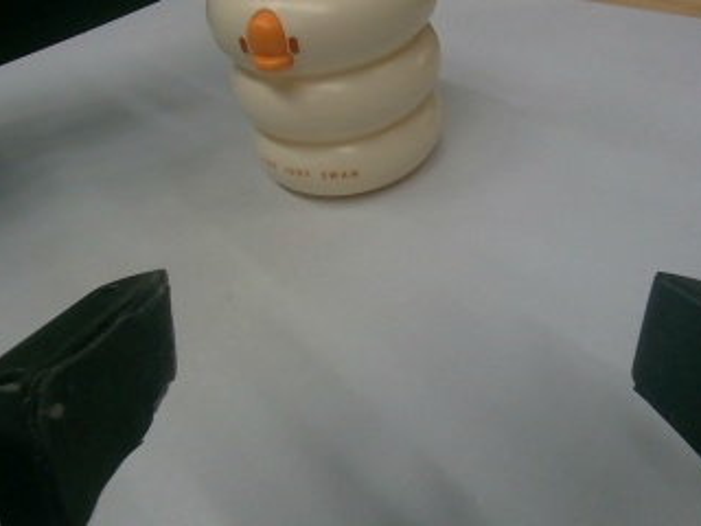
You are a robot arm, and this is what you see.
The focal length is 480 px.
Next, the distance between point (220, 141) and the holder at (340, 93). Roughly 13.2 centimeters in a straight line.
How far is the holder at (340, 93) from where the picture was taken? That's 19.7 centimeters.
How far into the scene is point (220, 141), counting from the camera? The depth is 30.2 centimeters.
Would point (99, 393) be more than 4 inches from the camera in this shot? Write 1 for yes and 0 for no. 0
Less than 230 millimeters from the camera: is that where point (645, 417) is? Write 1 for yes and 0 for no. 1
